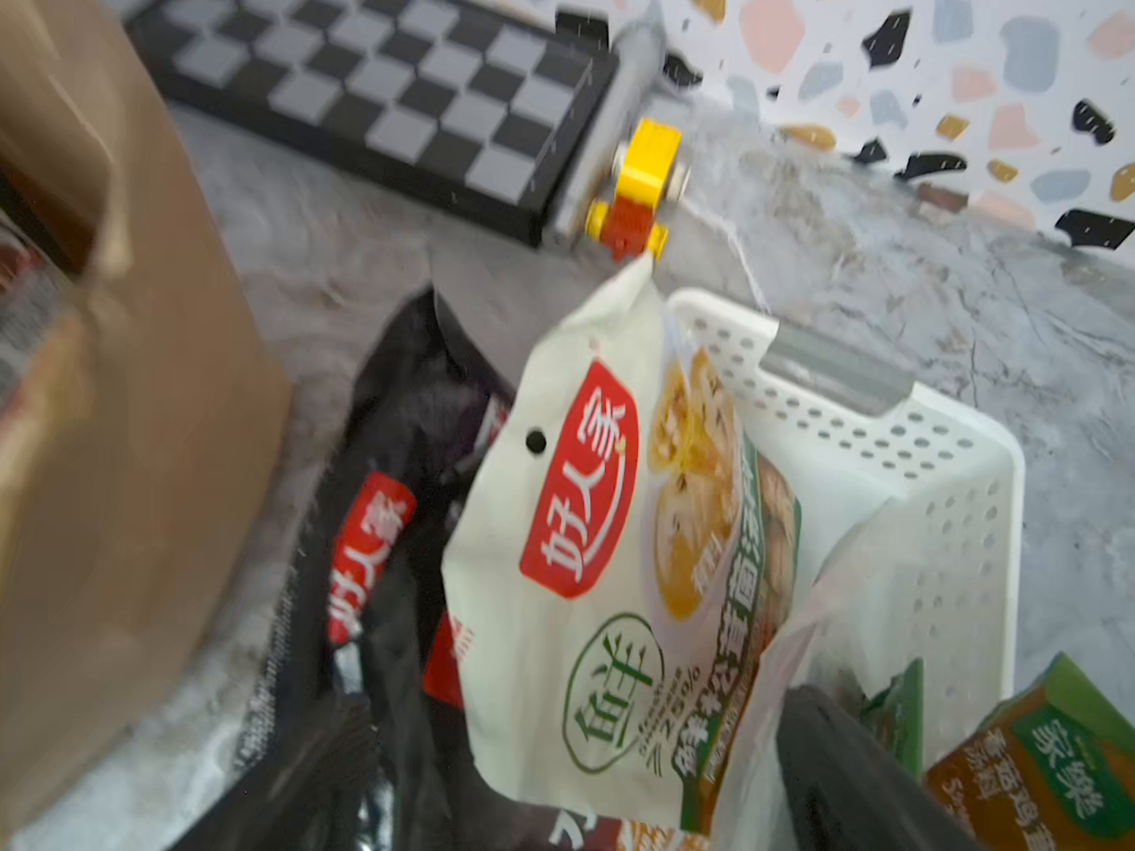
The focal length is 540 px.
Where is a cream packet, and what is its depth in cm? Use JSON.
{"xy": [591, 531], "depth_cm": 18.3}
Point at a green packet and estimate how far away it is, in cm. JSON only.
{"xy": [1066, 797], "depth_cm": 19.1}
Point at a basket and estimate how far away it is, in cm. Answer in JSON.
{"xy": [941, 464], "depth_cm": 32.3}
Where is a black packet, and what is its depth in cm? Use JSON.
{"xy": [366, 565], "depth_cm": 16.0}
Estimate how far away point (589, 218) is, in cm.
40.4
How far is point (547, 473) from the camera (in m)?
0.172
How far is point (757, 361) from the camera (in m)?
0.325
